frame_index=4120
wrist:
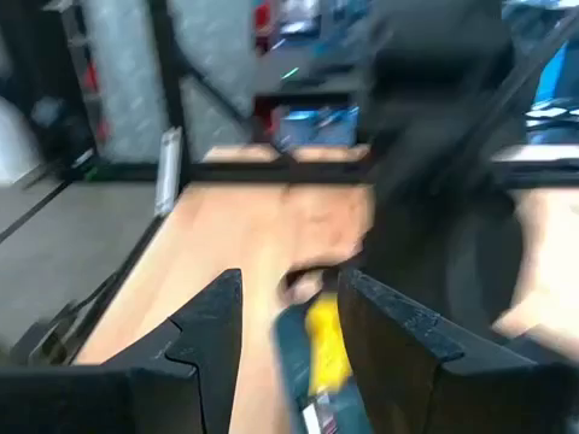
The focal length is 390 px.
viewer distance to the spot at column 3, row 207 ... 92.8in
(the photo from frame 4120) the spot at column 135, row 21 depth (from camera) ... 83.3in
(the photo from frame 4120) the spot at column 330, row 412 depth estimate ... 13.2in
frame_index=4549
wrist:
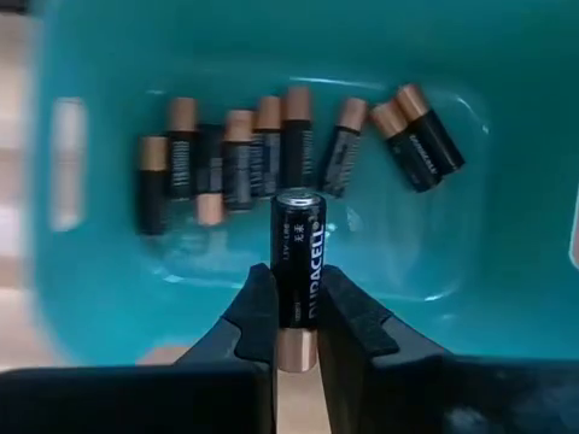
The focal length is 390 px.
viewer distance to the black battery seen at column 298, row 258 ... 3.6in
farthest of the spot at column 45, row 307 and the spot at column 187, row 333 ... the spot at column 187, row 333
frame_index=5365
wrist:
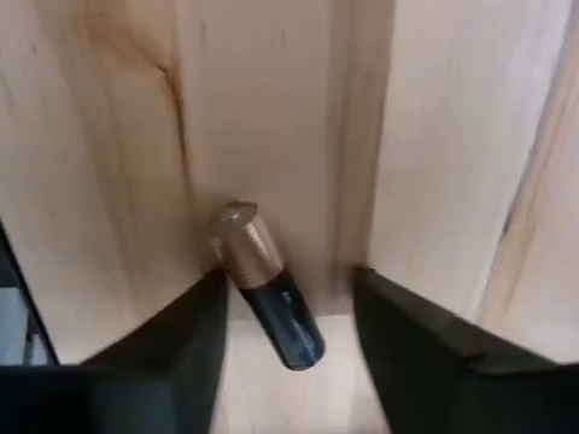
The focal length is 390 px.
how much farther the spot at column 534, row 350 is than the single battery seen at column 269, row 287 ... 1.3in
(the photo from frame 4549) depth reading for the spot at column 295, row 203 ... 3.5in
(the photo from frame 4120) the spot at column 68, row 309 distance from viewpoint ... 15.9in
